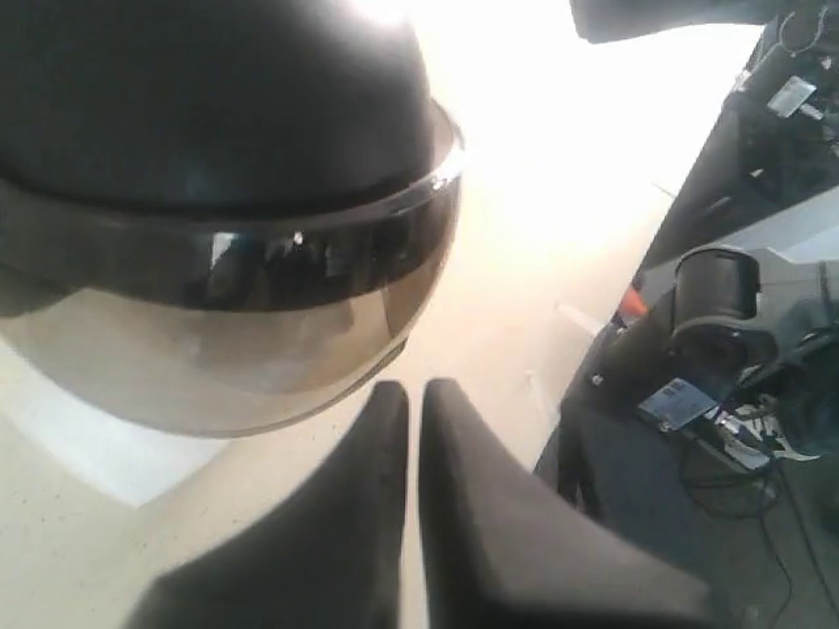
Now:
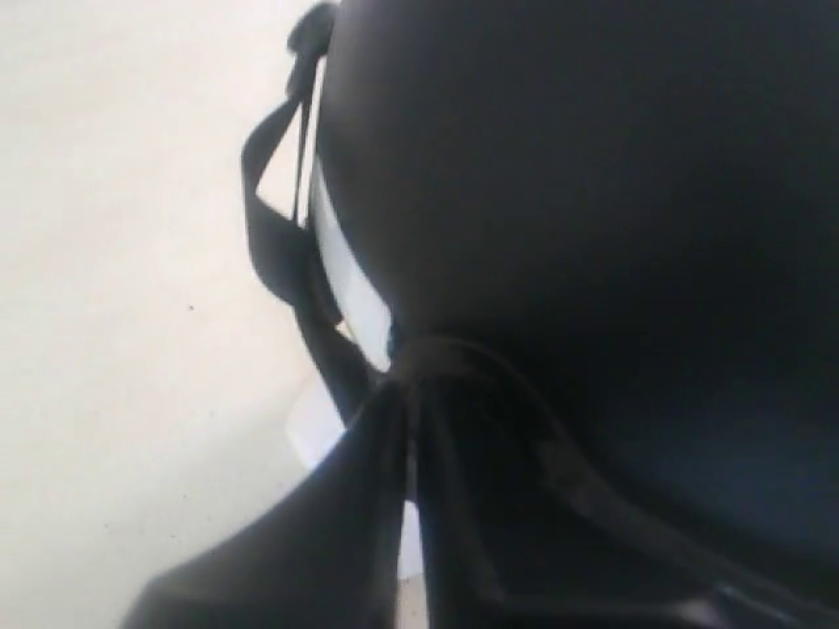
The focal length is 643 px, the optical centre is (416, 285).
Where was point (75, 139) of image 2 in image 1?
out of view
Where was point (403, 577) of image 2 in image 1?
[171, 536]
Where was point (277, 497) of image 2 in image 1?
[36, 500]
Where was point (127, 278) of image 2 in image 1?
out of view
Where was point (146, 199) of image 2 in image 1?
out of view
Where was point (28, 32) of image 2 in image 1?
out of view
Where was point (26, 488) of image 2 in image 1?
out of view
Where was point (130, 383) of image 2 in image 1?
out of view
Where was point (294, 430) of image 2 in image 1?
[40, 436]
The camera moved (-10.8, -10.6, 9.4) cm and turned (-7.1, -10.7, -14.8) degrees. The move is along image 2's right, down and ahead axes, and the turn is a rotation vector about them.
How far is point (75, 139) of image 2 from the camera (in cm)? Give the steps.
Match in image 1: out of view, so can't triangulate
Depth by eye ≈ 49.0 cm
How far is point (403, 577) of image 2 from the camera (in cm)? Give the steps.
Match in image 1: (171, 536)
Lens distortion: small
Without the rotation = (171, 536) rotated by (7.1, 10.7, 14.8) degrees = (265, 388)
Disparity in y = 388 - 577 = -189 px
Pixels from centre = 388 - 285 = 103 px
Depth = (focal length * move down - pixels from centre * move ahead) / disparity = (643 * (-10.6) - 103 * 9.4) / (-189) = (-6815.8 - 968.2) / (-189) = -7784 / (-189) = 41.2 cm
